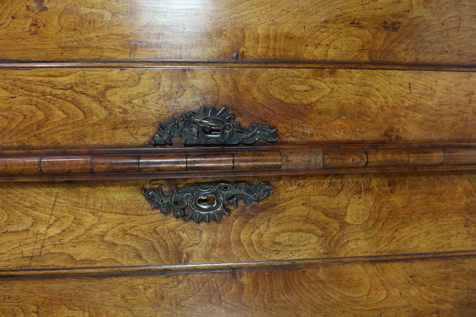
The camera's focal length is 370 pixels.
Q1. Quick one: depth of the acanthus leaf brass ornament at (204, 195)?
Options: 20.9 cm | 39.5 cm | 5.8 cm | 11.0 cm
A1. 39.5 cm

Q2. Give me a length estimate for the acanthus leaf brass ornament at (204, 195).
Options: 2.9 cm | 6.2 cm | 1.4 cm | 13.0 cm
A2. 13.0 cm

